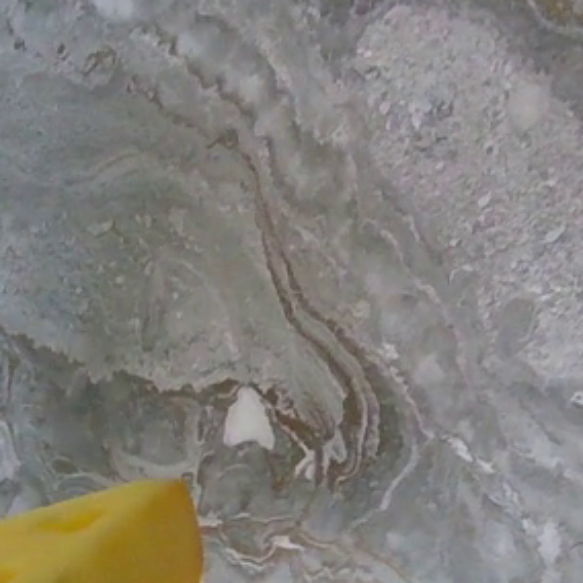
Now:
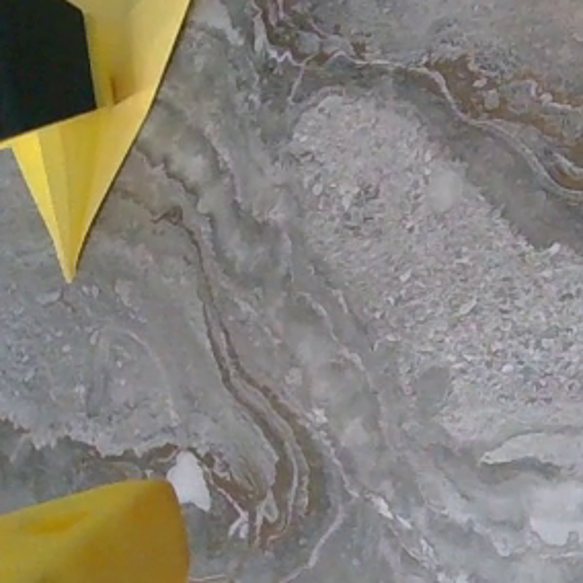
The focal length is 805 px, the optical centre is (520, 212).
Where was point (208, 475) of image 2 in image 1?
[271, 412]
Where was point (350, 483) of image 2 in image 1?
[424, 423]
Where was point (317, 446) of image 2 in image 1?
[388, 383]
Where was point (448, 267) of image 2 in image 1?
[532, 191]
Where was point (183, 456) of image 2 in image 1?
[244, 392]
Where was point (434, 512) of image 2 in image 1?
[518, 455]
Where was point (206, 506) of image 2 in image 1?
[269, 444]
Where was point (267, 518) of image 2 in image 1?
[335, 458]
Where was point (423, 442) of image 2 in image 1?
[506, 380]
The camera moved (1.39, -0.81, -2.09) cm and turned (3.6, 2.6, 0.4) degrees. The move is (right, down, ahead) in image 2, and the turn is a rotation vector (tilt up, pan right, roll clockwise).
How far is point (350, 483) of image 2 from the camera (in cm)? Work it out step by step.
Same point in image 1: (424, 423)
Lens distortion: small
Without the rotation = (424, 423) rotated by (-3.6, -2.6, -0.4) degrees = (386, 480)
Shift in x = 386 - 350 = 36 px
Pixels from centre = 386 - 520 = -134 px
Depth = (focal length · move right - pixels from centre · move ahead) / shift = (805 · 1.39 - (-134) · (-2.09)) / 36 = (1118.95 - 280.06) / 36 = 838.89 / 36 = 23.3 cm
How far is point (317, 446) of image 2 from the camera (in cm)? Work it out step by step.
Same point in image 1: (388, 383)
Lens distortion: small
Without the rotation = (388, 383) rotated by (-3.6, -2.6, -0.4) degrees = (349, 439)
Shift in x = 349 - 317 = 32 px
Pixels from centre = 349 - 520 = -171 px
Depth = (focal length · move right - pixels from centre · move ahead) / shift = (805 · 1.39 - (-171) · (-2.09)) / 32 = (1118.95 - 357.39) / 32 = 761.56 / 32 = 23.8 cm
